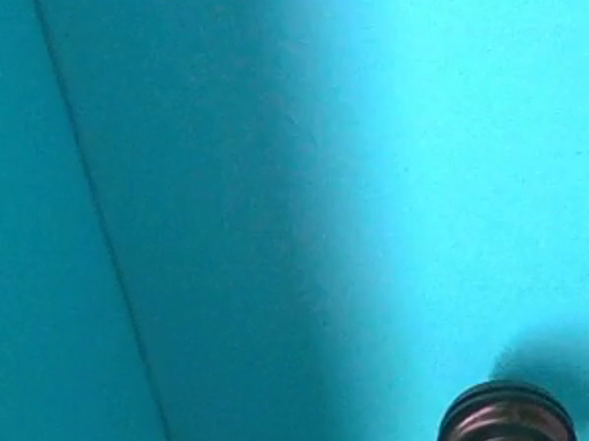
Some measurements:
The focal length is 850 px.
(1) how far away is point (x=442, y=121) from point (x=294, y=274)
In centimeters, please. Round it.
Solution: 3 centimeters
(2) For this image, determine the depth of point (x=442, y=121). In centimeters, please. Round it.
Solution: 11 centimeters
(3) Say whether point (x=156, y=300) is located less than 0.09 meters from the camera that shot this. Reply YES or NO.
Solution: NO
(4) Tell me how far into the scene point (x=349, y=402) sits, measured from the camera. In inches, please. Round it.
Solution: 5 inches
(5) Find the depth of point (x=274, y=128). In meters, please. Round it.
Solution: 0.12 meters
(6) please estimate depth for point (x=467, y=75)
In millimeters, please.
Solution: 108 millimeters
